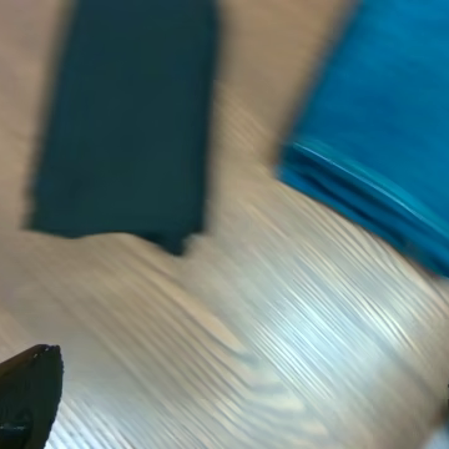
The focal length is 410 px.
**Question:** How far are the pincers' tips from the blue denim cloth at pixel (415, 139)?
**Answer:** 30.4 cm.

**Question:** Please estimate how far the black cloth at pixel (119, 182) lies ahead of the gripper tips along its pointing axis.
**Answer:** It's 23.6 cm.

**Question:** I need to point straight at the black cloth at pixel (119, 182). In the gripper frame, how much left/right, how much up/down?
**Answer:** The gripper should go 10.9 cm left and 4.0 cm down.

